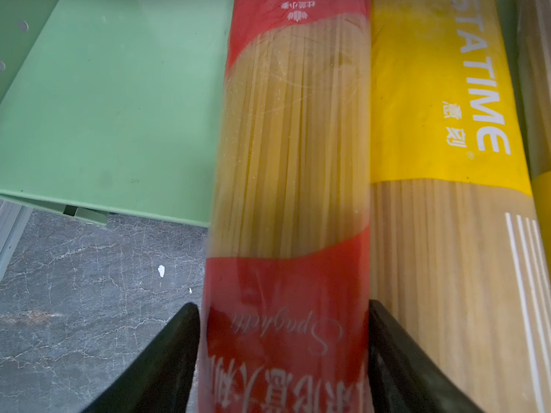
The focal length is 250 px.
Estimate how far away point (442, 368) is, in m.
0.09
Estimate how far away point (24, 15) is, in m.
0.16
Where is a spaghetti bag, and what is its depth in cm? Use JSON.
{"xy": [282, 352], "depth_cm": 8.0}
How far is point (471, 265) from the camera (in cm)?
9.4
